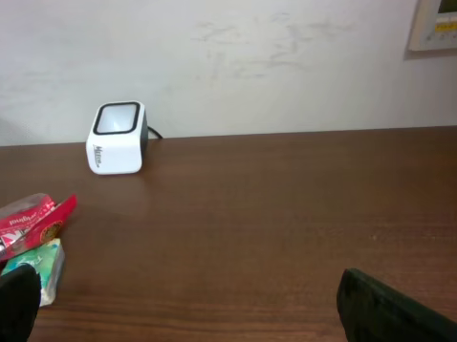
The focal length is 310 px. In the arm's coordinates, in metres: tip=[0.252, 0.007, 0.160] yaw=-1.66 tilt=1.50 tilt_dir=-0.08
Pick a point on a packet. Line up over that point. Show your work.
Packet: at (23, 225)
Spot straight below the gripper: below the image
Offset right in the image: about -0.192 m
Offset up in the image: about 0.198 m
Image right, in the arm's axes = (cos(yaw), sin(yaw)) = (cos(-1.66), sin(-1.66)) = (-0.089, -0.996)
Image up, in the arm's axes = (-sin(yaw), cos(yaw)) = (0.996, -0.089)
Move = offset right * image right + offset up * image up = -0.192 * (-0.089, -0.996) + 0.198 * (0.996, -0.089) = (0.214, 0.174) m
New position = tip + move = (0.252, 0.007) + (0.214, 0.174) = (0.466, 0.181) m
Distance to move = sqrt(0.214^2 + 0.174^2) = 0.276 m
Already lined up (within 0.02 m)? 0.276 >= 0.02, so no
